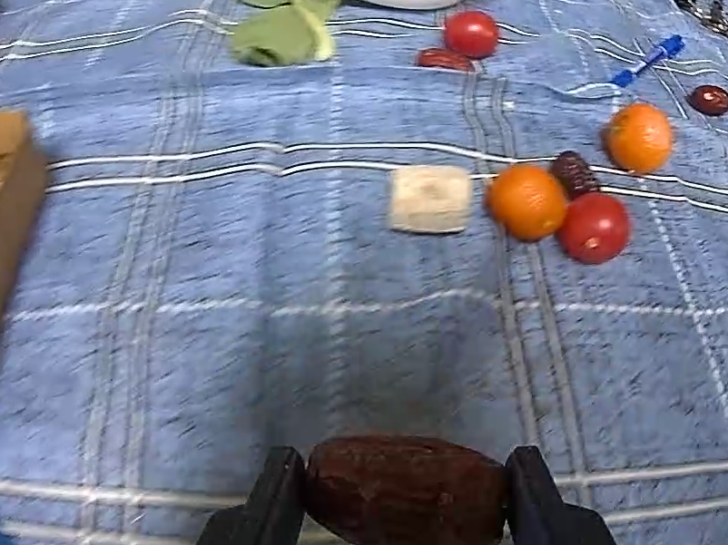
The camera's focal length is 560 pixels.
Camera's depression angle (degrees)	53
